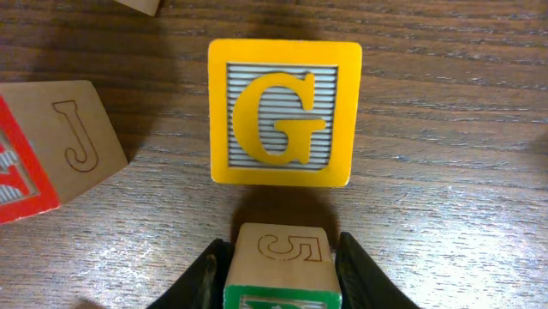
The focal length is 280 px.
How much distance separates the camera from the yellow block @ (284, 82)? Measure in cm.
Roughly 6.0 cm
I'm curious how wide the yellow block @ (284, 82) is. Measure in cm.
Roughly 3.3 cm
